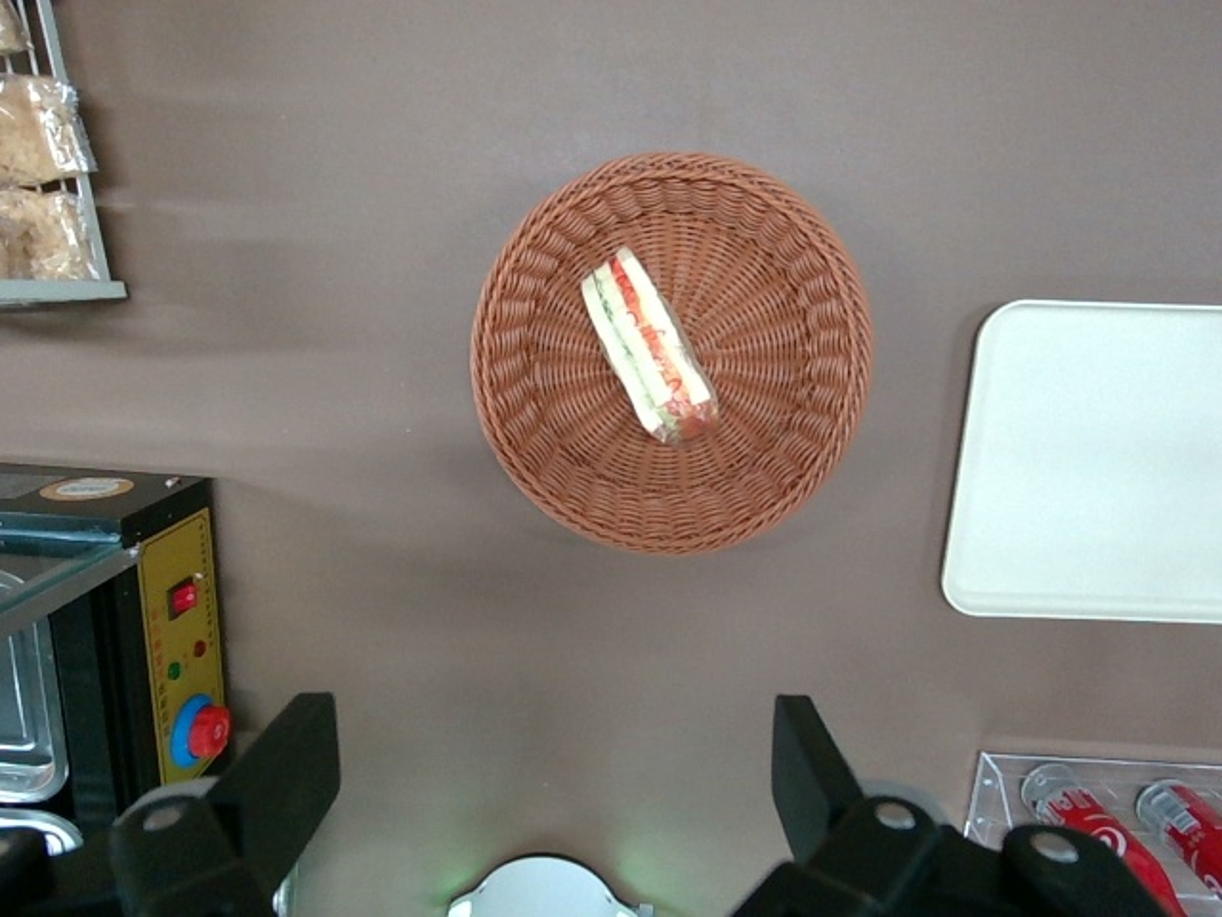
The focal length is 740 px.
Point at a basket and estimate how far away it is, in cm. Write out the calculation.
Position in the image: (757, 277)
Edges: (671, 153), (671, 553)
Size in pixels = 553 - 153 = 400 px
Physical size ≈ 29.0 cm
Distance from the camera = focal length · physical size / size in pixels = 740 · 29.0 / 400 = 53.6 cm
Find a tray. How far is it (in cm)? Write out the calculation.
Position in the image: (1089, 491)
Edges: (1081, 618), (1091, 303)
Size in pixels = √((1091 - 1081)² + (618 - 303)²) = 315 px
Physical size ≈ 26.8 cm
Distance from the camera = focal length · physical size / size in pixels = 740 · 26.8 / 315 = 63.0 cm
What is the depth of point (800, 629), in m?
0.651
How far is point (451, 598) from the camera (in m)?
0.653
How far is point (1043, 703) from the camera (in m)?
0.663
